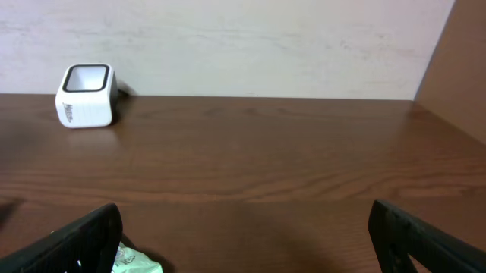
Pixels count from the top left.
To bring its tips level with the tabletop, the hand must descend 167 millimetres.
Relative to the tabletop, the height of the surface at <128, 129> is 0 millimetres.
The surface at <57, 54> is 93 millimetres above the tabletop.
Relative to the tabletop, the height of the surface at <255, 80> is 47 millimetres.
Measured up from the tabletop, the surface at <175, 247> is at 0 millimetres.
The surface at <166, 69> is 67 millimetres above the tabletop.
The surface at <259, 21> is 178 millimetres above the tabletop.
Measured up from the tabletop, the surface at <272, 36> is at 148 millimetres.
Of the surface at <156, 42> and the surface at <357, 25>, the surface at <357, 25> is higher.
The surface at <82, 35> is 135 millimetres above the tabletop.
